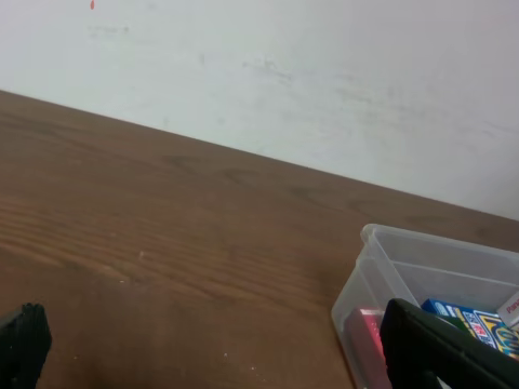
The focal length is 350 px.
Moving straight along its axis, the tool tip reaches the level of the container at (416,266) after 193 millimeters.
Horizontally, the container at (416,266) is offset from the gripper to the right.
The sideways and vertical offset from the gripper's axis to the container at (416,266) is 196 millimeters to the right and 130 millimeters down.
